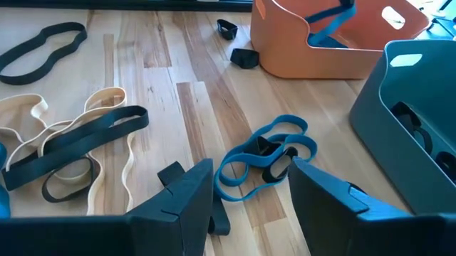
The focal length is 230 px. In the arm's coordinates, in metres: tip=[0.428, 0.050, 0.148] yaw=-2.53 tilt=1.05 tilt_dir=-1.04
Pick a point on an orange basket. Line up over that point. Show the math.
Orange basket: at (292, 60)
Where the gripper would land: (220, 244)
Offset right in the image ≈ 0.098 m
Offset up in the image ≈ 0.257 m
Image right, in the arm's axes = (cos(yaw), sin(yaw)) = (cos(-2.53), sin(-2.53)) = (-0.819, -0.574)
Image up, in the arm's axes = (-sin(yaw), cos(yaw)) = (0.574, -0.819)
Move = offset right × image right + offset up × image up = 0.098 × (-0.819, -0.574) + 0.257 × (0.574, -0.819) = (0.067, -0.267) m
New position = tip + move = (0.428, 0.050) + (0.067, -0.267) = (0.495, -0.217) m
Length of the move = √(0.067² + (-0.267)²) = 0.275 m
Lined up to begin with (within 0.02 m)? 0.275 ≥ 0.02, so no
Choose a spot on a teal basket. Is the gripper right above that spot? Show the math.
Teal basket: at (412, 78)
Where the gripper would land: (220, 244)
Offset right in the image ≈ 0.295 m
Offset up in the image ≈ 0.241 m
Image right, in the arm's axes = (cos(yaw), sin(yaw)) = (cos(-2.53), sin(-2.53)) = (-0.819, -0.574)
Image up, in the arm's axes = (-sin(yaw), cos(yaw)) = (0.574, -0.819)
Move = offset right × image right + offset up × image up = 0.295 × (-0.819, -0.574) + 0.241 × (0.574, -0.819) = (-0.103, -0.367) m
New position = tip + move = (0.428, 0.050) + (-0.103, -0.367) = (0.325, -0.317) m
Length of the move = √((-0.103)² + (-0.367)²) = 0.381 m
Lined up (within 0.02 m)? 0.381 ≥ 0.02, so no
